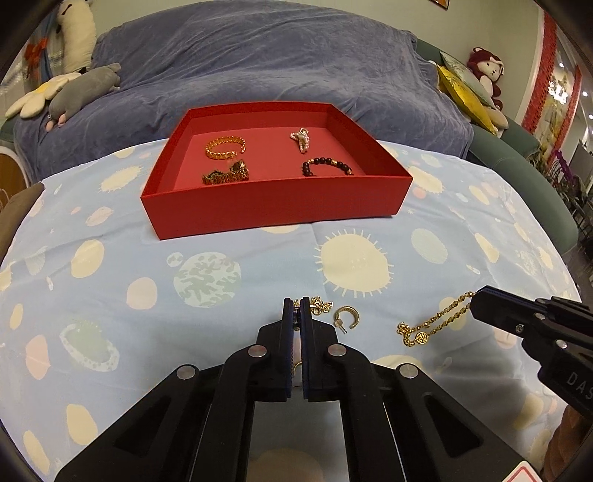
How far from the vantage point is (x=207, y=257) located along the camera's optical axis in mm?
173

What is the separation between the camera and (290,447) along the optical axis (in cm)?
9.5

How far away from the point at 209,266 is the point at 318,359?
0.120 metres

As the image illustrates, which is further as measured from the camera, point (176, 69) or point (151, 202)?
point (176, 69)

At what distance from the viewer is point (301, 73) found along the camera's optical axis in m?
0.762

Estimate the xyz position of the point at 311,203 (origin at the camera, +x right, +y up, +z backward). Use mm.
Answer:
(12, 38, -190)

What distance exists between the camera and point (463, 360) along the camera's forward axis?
135 millimetres

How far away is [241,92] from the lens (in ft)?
1.981

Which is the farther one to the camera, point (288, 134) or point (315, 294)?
point (288, 134)

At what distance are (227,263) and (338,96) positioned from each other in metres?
0.769

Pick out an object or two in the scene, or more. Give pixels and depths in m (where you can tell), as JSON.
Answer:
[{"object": "gold chain bracelet", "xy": [225, 147]}, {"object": "red tray", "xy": [277, 201], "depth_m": 0.180}, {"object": "blue-grey covered sofa", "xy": [259, 63], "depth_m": 0.780}, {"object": "gold hoop earring", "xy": [346, 317]}, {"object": "pale blue cloth", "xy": [111, 281], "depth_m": 0.144}, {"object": "dark beaded bracelet", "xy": [325, 165]}]

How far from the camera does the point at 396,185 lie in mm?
195

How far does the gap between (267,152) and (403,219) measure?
0.196 metres

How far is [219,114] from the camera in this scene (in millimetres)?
305

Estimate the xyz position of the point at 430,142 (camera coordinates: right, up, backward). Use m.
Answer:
(0.580, 0.465, -0.806)

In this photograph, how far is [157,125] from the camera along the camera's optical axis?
0.581 meters

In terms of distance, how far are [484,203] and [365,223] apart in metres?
0.285

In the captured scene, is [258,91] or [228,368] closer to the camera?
[228,368]
